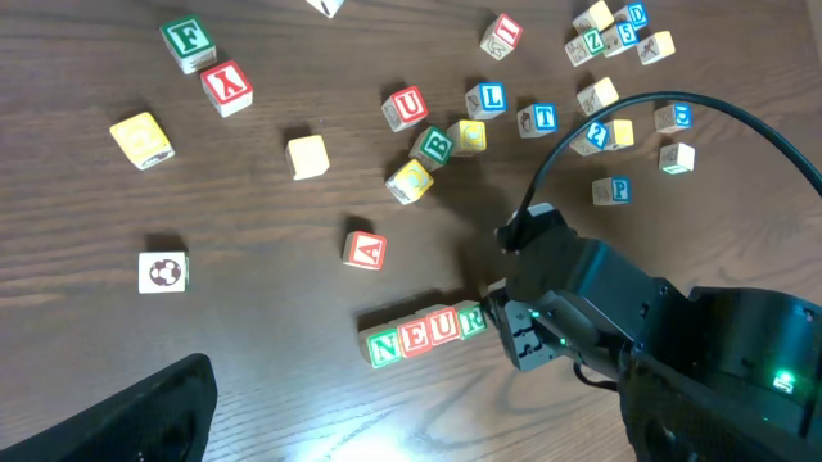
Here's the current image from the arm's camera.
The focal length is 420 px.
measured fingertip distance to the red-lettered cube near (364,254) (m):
0.282
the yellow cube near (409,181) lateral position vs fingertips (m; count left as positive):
0.005
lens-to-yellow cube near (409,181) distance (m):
0.394
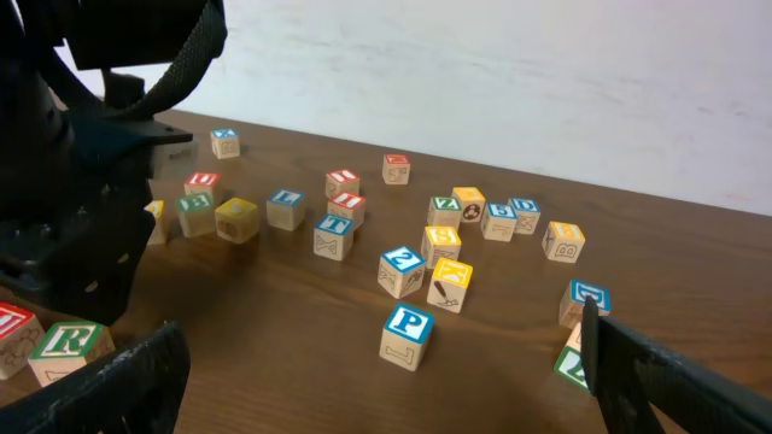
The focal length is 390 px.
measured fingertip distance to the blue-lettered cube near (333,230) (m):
0.273
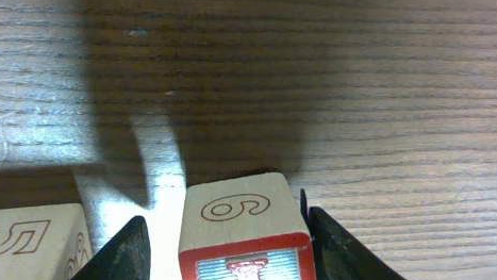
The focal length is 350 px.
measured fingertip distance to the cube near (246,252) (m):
0.017
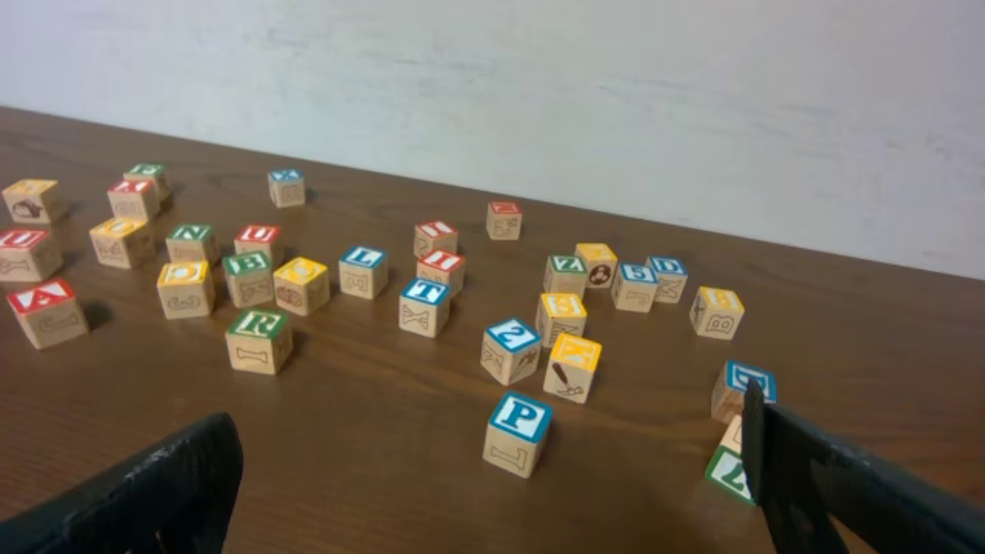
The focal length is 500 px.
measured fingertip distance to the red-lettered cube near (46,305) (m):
0.359
